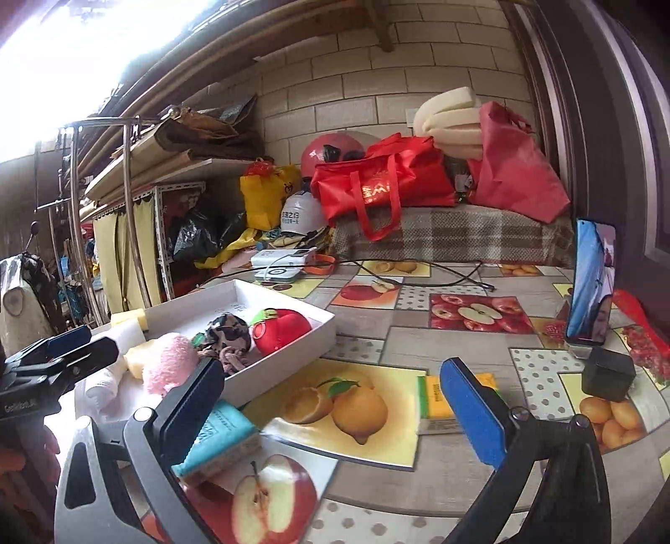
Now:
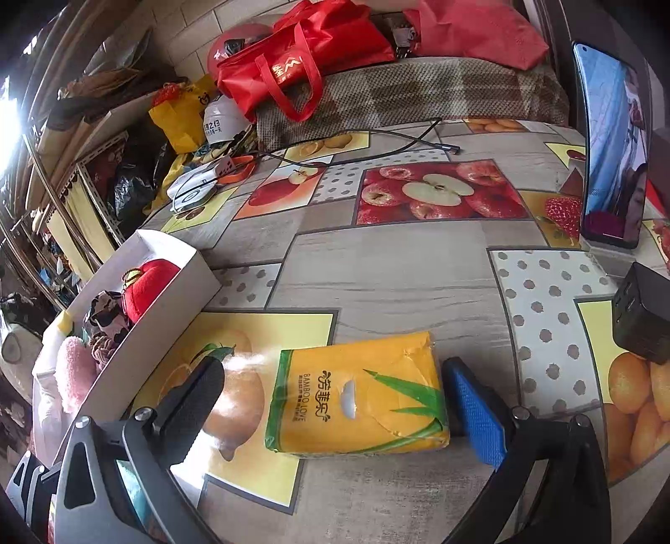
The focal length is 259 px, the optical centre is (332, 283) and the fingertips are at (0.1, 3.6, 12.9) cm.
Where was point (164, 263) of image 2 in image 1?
[299, 315]
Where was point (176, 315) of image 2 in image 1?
[309, 353]
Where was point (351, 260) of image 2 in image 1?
[431, 346]
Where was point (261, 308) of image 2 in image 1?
[375, 363]
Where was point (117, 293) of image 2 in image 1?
[241, 320]
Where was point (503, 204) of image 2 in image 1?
[519, 325]
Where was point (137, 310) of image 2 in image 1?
[279, 339]
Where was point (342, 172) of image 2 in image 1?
[414, 292]
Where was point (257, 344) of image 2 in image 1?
[377, 382]
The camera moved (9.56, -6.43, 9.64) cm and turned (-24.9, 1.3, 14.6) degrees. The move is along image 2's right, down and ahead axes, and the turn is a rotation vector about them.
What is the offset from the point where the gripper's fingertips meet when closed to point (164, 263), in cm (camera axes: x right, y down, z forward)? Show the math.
Same point in image 1: (299, 315)
Lens distortion: too large to triangulate
Depth by eye ≈ 18.7 cm
Right of the camera ≈ -14.3 cm
Down from the camera ≈ -1.7 cm
Offset = (right, down, depth) - fingertips = (-14.3, -1.7, 18.7) - (0.1, 3.6, 12.9) = (-14.4, -5.3, 5.8) cm
Would the fingertips close on that exact spot? no
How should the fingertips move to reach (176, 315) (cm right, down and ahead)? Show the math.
Same point in image 1: (309, 353)
Lens distortion: too large to triangulate
Depth by eye ≈ 17.7 cm
Right of the camera ≈ -12.3 cm
Down from the camera ≈ 2.5 cm
Offset = (right, down, depth) - fingertips = (-12.3, 2.5, 17.7) - (0.1, 3.6, 12.9) = (-12.4, -1.1, 4.8) cm
Would the fingertips close on that exact spot? no
